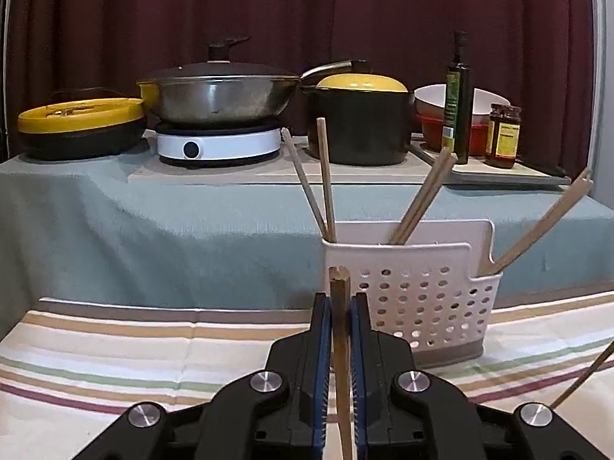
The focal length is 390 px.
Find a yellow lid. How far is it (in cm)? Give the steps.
Location: (353, 81)
Edge pixels: (321, 80), (402, 84)
Apparent size = sqrt((402 - 321)**2 + (84 - 80)**2) = 81 px
True size ~ 16.1 cm
Distance from the camera = focal length * true size / apparent size = 390 * 16.1 / 81 = 77.5 cm
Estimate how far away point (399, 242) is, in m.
0.342
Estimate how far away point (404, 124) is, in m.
0.760
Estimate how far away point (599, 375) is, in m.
0.349
